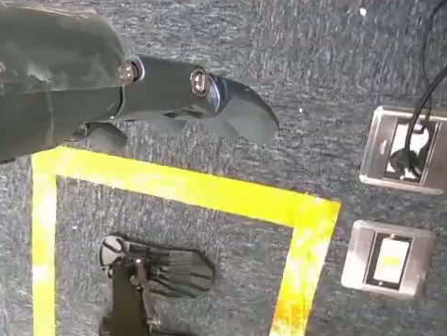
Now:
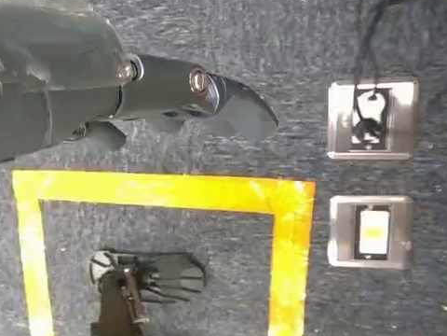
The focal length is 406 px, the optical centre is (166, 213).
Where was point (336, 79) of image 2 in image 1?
[382, 104]
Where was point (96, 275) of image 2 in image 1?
[106, 260]
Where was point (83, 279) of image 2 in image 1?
[91, 259]
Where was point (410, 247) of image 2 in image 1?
[424, 281]
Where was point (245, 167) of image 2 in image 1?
[272, 177]
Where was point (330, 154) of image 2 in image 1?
[361, 177]
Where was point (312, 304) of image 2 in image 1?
[316, 319]
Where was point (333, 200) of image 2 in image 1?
[356, 223]
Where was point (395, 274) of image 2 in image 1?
[403, 304]
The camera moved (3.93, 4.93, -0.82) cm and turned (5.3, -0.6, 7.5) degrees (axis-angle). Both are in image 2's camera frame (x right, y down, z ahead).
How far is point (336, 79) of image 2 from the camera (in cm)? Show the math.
Same point in image 1: (382, 104)
Lens distortion: small
With the camera's turn undone = (382, 104) rotated by (-5.3, 0.6, -7.5) degrees = (369, 116)
Disparity in y = 116 - 79 = 37 px
Pixels from centre = 116 - 213 = -97 px
Depth = (focal length * move down - pixels from centre * move ahead) / disparity = (406 * 4.93 - (-97) * (-0.82)) / 37 = (2001.58 - 79.54) / 37 = 1922.04 / 37 = 51.9 cm
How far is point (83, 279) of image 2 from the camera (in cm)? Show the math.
Same point in image 1: (91, 259)
Lens distortion: small
With the camera's turn undone = (91, 259) rotated by (-5.3, 0.6, -7.5) degrees = (103, 307)
Disparity in y = 307 - 279 = 28 px
Pixels from centre = 307 - 213 = 94 px
Depth = (focal length * move down - pixels from centre * move ahead) / disparity = (406 * 4.93 - 94 * (-0.82)) / 28 = (2001.58 - (-77.08)) / 28 = 2078.66 / 28 = 74.2 cm
